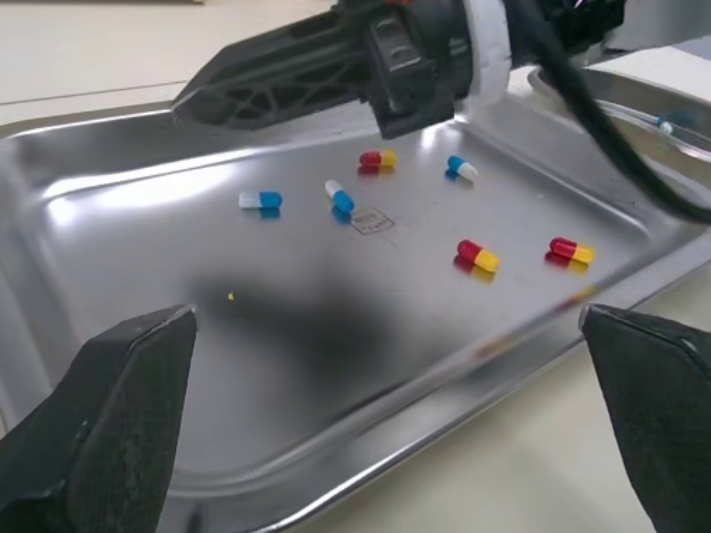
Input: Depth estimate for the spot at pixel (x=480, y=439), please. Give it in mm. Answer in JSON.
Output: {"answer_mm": 155}
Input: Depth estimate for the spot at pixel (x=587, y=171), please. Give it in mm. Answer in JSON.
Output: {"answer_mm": 302}
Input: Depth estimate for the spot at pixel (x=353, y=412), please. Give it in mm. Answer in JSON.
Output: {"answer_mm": 159}
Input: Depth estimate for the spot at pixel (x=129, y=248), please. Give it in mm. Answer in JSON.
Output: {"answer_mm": 207}
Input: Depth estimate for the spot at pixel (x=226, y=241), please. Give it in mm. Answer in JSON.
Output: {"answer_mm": 220}
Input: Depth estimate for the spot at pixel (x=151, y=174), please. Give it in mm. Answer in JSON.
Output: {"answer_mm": 254}
